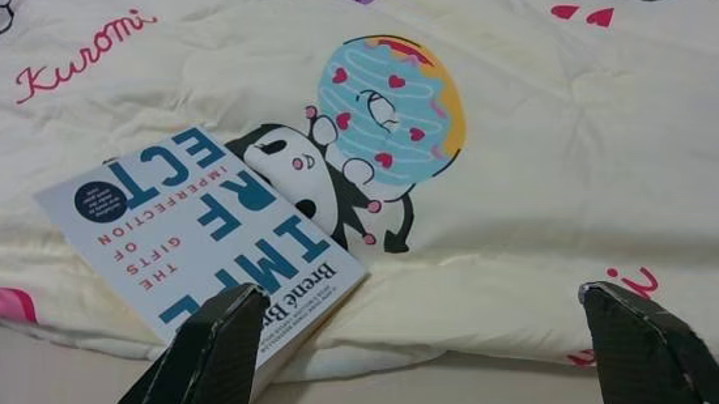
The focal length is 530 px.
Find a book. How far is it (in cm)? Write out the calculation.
Location: (195, 246)
Edge pixels: (131, 307), (260, 178)
Size in the image = sqrt((260 - 131)**2 + (307 - 178)**2) = 182 px
Actual size ~ 13.7 cm
Depth = focal length * actual size / size in the image = 530 * 13.7 / 182 = 39.9 cm
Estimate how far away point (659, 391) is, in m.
0.079
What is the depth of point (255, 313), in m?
0.103
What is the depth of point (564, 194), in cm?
36.8
